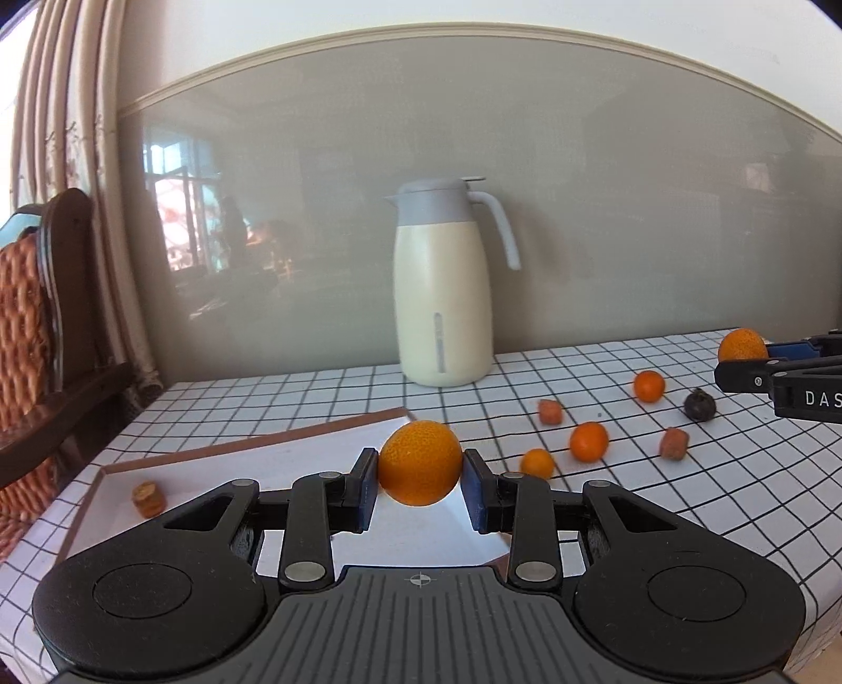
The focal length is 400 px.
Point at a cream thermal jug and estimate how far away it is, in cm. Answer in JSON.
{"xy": [445, 284], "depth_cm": 49.5}
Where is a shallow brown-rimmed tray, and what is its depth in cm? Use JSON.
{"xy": [247, 445], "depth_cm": 35.2}
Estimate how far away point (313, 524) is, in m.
0.08
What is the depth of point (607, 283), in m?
0.64
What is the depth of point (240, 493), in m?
0.09
